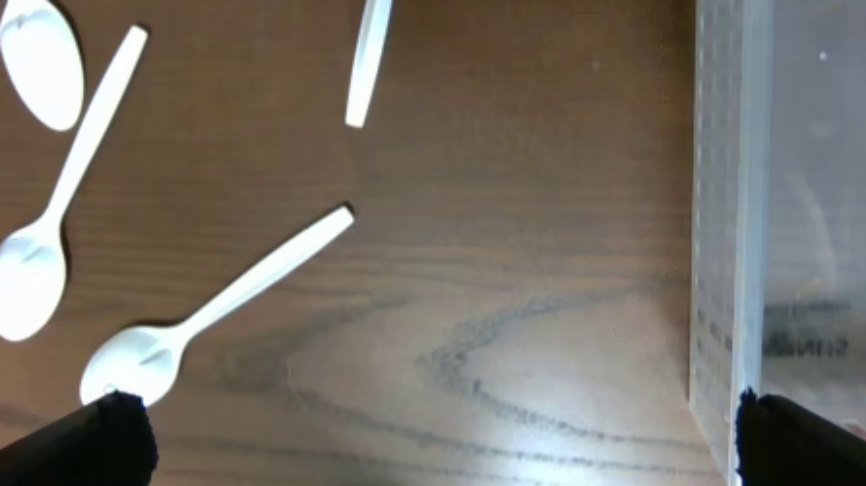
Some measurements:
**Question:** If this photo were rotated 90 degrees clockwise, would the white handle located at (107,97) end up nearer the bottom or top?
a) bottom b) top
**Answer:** b) top

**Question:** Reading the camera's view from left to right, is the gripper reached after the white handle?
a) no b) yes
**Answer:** b) yes

